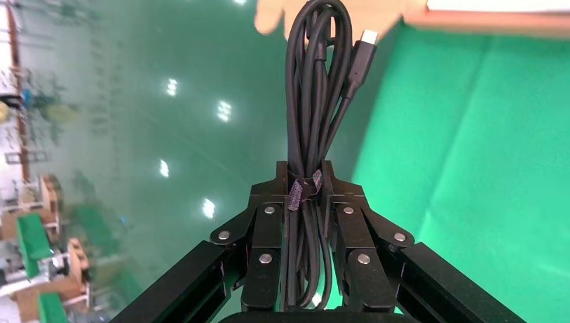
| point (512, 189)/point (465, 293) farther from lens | point (512, 189) |
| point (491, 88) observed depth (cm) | 34.1 |
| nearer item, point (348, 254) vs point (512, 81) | point (348, 254) |
